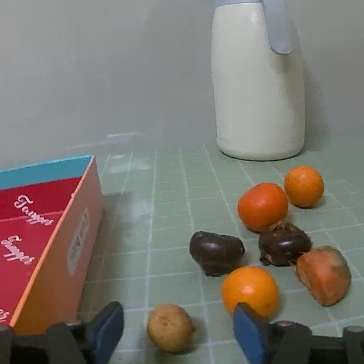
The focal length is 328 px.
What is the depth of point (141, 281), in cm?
22.2
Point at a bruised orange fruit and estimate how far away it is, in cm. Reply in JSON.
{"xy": [323, 275], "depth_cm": 17.1}
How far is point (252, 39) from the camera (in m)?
0.327
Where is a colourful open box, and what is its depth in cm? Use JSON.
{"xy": [44, 281], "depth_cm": 14.9}
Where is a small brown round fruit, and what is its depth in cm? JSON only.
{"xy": [170, 328], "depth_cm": 15.5}
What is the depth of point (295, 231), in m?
0.213
